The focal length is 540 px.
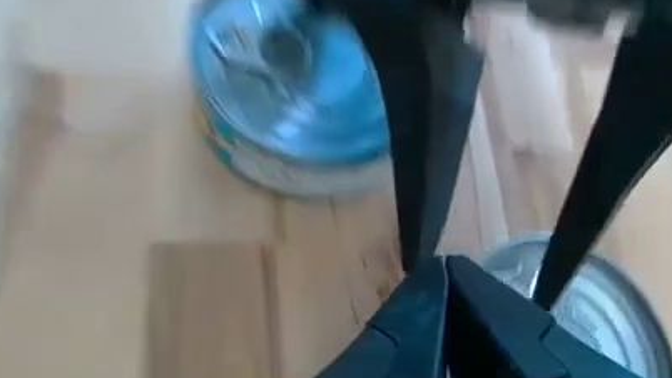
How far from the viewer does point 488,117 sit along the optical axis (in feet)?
0.758

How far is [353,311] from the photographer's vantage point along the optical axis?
187 mm

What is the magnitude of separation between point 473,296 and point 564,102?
192 millimetres

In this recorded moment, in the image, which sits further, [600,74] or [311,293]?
[600,74]

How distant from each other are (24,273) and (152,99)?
70 mm

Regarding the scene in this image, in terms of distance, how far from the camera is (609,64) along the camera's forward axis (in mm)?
260

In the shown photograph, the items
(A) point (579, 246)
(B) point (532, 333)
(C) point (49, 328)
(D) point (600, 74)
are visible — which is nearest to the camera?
(B) point (532, 333)

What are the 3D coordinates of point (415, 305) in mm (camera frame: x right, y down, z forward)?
(12, 17, 80)

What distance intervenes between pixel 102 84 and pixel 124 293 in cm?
7.5

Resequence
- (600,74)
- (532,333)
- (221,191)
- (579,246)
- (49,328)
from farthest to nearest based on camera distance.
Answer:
(600,74)
(221,191)
(49,328)
(579,246)
(532,333)

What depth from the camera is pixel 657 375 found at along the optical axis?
0.651ft

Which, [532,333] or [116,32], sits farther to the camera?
[116,32]

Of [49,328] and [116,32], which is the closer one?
[49,328]

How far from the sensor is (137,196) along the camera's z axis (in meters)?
0.188

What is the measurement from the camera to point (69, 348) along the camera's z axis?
0.167 m

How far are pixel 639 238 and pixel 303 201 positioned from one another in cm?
14.7

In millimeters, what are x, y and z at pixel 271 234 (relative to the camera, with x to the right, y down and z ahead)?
(-22, 16, 192)

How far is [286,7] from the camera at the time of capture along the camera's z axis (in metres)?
0.194

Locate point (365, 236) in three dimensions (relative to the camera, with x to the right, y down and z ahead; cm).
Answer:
(1.1, 1.7, 19.8)

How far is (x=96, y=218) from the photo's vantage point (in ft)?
0.598

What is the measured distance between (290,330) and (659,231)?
16.8cm

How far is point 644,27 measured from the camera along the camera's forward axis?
121 mm

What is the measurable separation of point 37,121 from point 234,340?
9.7 cm
